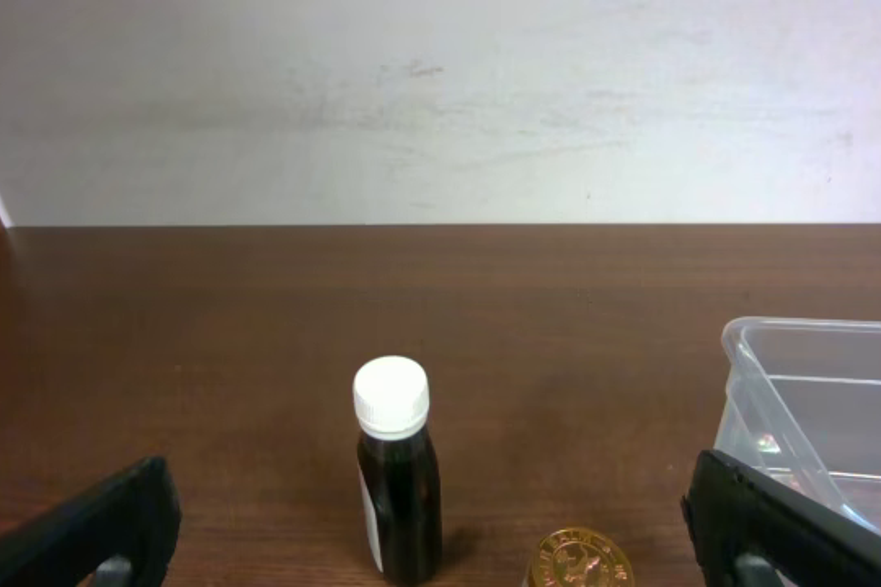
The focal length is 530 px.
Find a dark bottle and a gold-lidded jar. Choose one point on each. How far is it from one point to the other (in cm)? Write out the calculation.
Dark bottle: at (390, 385), depth ~ 20.8 cm
Gold-lidded jar: at (578, 560), depth ~ 20.5 cm
Difference across the image ~ 10.0 cm
Depth difference = 20.8 - 20.5 = 0.3 cm
Total distance = sqrt(difference across the image**2 + depth difference**2) = sqrt(10.0**2 + 0.3**2) = 10.0 cm
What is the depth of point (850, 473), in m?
0.298
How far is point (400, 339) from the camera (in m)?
0.427
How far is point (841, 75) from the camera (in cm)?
53.2
